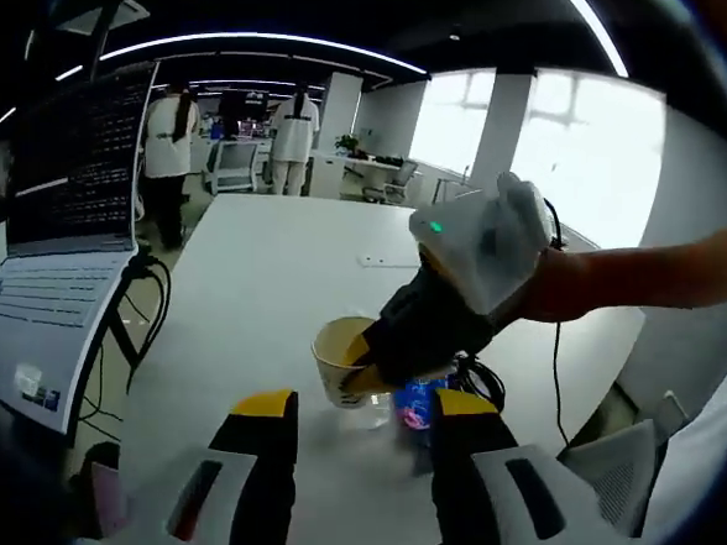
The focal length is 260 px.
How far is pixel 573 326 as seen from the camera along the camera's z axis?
59.3cm

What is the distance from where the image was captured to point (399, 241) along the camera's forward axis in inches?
33.06

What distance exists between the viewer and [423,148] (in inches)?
161.70

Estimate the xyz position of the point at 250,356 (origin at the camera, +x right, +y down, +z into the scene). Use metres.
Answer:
(-0.160, 0.118, 0.331)

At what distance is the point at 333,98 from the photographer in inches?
192.81

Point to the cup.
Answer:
(338, 360)

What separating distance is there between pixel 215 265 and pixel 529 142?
126.83 inches

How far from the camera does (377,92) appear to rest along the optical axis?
213.30 inches

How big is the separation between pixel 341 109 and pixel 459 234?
6.205 metres

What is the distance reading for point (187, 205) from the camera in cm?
276.7

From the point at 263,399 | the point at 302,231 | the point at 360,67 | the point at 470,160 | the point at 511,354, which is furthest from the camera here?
the point at 360,67

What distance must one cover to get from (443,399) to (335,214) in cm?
90.5

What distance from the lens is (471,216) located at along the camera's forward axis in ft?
0.407

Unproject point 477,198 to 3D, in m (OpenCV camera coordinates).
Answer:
(0.061, -0.040, 0.126)

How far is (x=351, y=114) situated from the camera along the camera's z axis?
522.6cm

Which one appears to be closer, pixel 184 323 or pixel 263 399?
pixel 263 399

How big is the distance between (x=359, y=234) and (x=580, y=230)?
2.401m

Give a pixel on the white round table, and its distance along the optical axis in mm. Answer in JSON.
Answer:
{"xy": [270, 268], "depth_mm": 540}

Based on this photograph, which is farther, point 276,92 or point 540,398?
point 276,92
